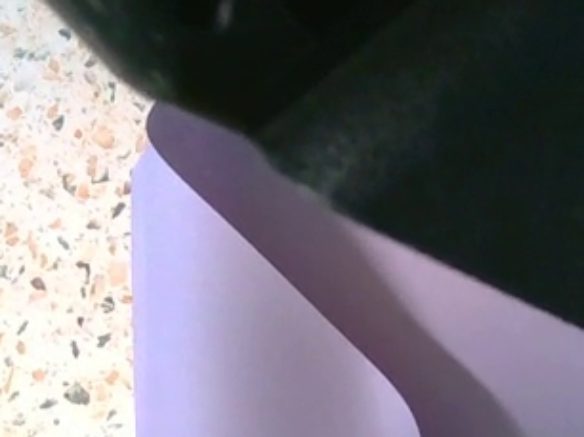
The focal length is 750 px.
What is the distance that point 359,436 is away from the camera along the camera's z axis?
10.8cm

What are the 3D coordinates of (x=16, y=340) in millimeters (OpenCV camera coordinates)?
(-46, 21, 133)

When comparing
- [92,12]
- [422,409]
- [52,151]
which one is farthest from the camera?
[52,151]

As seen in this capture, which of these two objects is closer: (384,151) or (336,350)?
(384,151)

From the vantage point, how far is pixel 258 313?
0.12m

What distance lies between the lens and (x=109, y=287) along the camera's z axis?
130 millimetres

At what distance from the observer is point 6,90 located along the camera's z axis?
0.481ft

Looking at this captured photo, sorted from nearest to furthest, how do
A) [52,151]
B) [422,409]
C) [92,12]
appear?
[92,12] < [422,409] < [52,151]

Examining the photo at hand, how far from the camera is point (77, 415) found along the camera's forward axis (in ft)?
0.41

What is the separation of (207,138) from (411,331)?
4.7 centimetres

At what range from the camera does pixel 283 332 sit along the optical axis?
0.379ft

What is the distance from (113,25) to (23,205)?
10.7cm

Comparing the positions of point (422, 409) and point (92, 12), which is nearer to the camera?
point (92, 12)

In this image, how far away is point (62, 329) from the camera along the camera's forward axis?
0.13 m

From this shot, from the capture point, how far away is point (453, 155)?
0.04 m

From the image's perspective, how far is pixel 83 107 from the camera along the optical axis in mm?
140

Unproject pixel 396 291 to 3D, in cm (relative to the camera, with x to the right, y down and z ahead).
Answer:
(1.6, 1.1, 11.3)

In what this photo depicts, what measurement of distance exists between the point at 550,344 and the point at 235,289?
4.9 cm

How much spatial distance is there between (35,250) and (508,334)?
0.268 feet

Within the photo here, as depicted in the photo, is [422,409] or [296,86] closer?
[296,86]

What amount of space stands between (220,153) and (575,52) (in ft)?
0.30

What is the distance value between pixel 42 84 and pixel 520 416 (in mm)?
101

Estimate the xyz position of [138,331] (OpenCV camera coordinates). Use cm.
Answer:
(-2.4, 1.8, 12.5)
